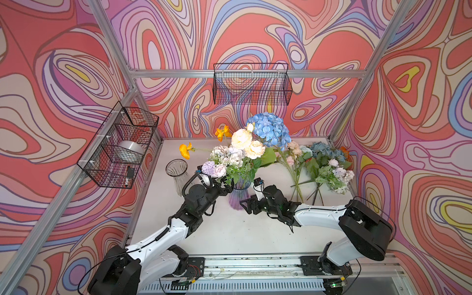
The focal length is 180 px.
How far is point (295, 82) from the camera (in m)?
1.01
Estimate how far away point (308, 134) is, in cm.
128.6
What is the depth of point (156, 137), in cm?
122.5
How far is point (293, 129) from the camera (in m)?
1.24
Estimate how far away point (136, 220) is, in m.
0.88
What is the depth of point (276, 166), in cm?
108.1
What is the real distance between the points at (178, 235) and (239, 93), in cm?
80.2
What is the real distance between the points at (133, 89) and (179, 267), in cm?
87.1
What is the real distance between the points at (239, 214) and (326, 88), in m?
0.85
